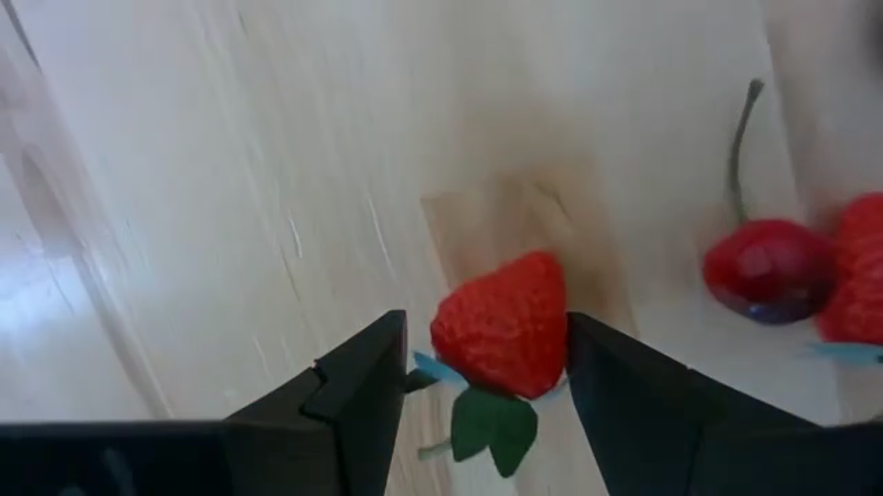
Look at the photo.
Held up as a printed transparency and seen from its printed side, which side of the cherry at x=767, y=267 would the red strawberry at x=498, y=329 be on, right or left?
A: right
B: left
B
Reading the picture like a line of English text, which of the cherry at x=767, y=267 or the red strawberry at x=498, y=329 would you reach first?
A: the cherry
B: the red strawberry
B
